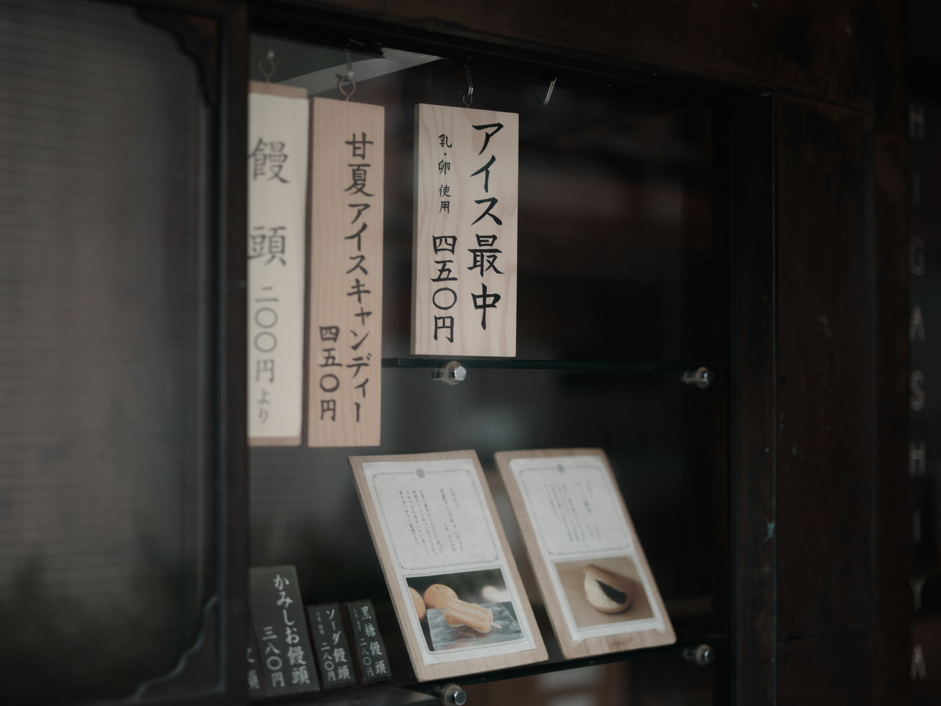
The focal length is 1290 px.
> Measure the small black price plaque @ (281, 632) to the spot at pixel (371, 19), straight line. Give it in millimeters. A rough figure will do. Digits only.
472
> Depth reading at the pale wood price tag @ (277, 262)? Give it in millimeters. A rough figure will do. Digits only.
967
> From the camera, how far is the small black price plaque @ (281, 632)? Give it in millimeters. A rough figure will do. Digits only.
1001
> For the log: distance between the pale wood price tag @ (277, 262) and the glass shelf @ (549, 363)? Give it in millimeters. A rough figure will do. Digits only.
277
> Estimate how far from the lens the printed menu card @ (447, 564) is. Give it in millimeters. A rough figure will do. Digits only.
1079
